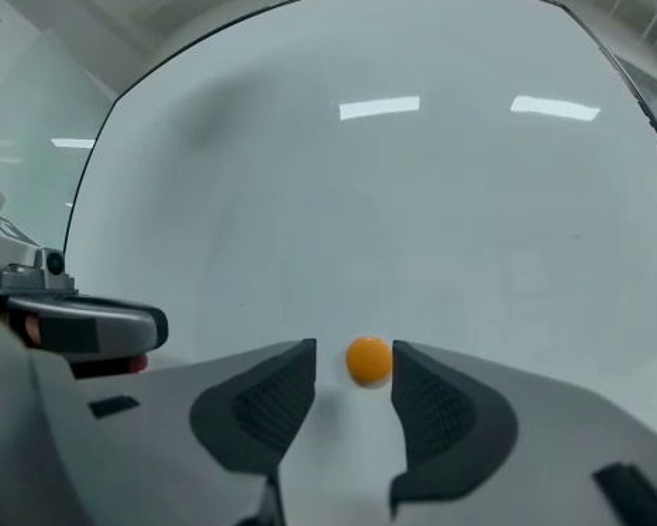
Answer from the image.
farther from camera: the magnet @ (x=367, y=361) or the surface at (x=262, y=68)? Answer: The surface at (x=262, y=68).
